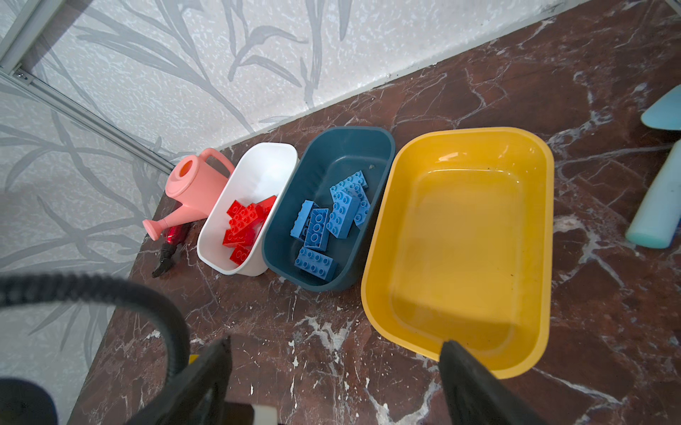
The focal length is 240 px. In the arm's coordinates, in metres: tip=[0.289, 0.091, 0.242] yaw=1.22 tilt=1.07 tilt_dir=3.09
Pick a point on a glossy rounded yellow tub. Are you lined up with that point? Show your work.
Glossy rounded yellow tub: pixel (380, 239)
Spot straight below the gripper: (426, 359)
Error right in the picture ≈ -0.022 m
Error up in the picture ≈ 0.120 m
Picture right, in the arm's axes = (cos(yaw), sin(yaw)) = (cos(1.22), sin(1.22)) = (0.344, 0.939)
Picture up, in the arm's axes = (-sin(yaw), cos(yaw)) = (-0.939, 0.344)
Move = error right × picture right + error up × picture up = -0.022 × (0.344, 0.939) + 0.120 × (-0.939, 0.344) = (-0.120, 0.021) m
Goal = tip + move = (0.289, 0.091) + (-0.120, 0.021) = (0.169, 0.112) m
Length of the move = √((-0.120)² + 0.021²) = 0.122 m
Lined up (within 0.02 m)? 0.122 ≥ 0.02, so no
